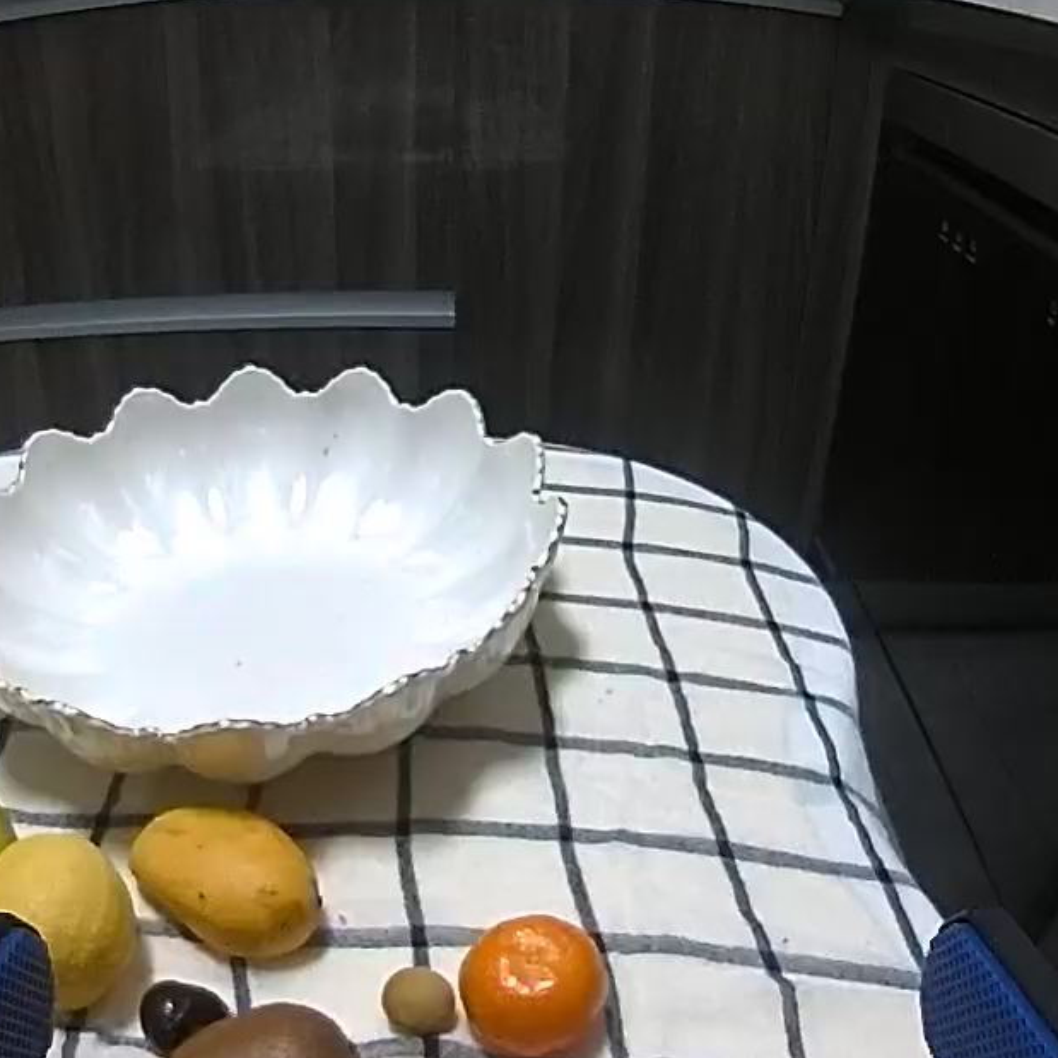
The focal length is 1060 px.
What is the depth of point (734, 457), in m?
1.12
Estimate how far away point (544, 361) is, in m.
1.05
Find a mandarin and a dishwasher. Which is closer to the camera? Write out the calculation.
Mandarin: at (532, 985), depth ≈ 30.3 cm
Dishwasher: at (1053, 358), depth ≈ 61.3 cm
Compare the depths: 30.3 < 61.3
Closer: mandarin
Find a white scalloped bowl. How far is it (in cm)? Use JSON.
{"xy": [250, 563], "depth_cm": 52.8}
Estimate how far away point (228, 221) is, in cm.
95.8
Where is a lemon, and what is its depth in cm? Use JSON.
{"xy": [62, 916], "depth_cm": 29.8}
